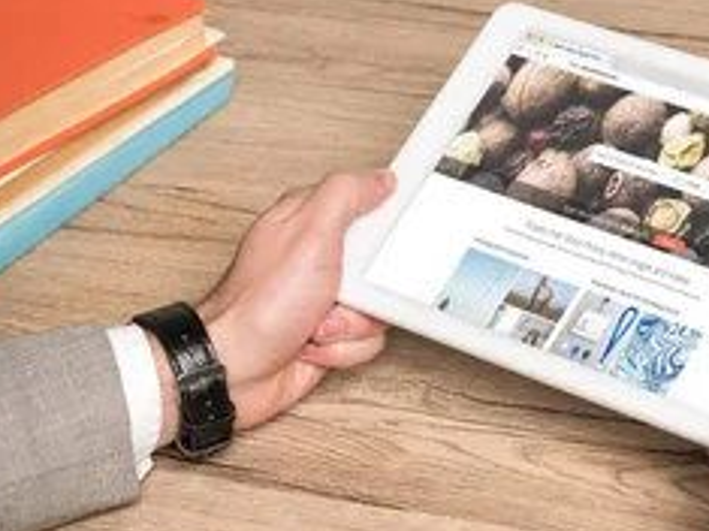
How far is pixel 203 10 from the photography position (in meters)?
1.52

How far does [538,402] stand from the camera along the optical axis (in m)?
1.28

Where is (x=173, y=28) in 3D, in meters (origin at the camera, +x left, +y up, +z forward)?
(0.14, 0.18, 1.50)

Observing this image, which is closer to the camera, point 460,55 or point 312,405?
point 312,405

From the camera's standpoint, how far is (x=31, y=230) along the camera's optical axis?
1423 mm

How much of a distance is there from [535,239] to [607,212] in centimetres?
5

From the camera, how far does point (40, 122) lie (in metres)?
1.44

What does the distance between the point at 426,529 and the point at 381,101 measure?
46 centimetres

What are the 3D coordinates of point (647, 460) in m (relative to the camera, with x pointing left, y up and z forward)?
(-0.18, -0.12, 1.24)

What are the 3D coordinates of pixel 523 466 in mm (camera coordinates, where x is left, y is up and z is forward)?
(-104, -124, 1236)

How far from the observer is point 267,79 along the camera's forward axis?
5.20ft

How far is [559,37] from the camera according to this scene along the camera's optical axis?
1.39 meters

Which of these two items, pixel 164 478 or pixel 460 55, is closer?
pixel 164 478

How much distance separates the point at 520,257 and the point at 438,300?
6 centimetres

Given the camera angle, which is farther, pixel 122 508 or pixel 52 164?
pixel 52 164

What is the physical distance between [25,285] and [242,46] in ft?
1.08

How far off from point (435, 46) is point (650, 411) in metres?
0.49

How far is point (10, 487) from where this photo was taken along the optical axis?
47.1 inches

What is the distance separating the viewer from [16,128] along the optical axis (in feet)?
4.65

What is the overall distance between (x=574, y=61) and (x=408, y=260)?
19 centimetres

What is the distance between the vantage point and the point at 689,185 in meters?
1.29
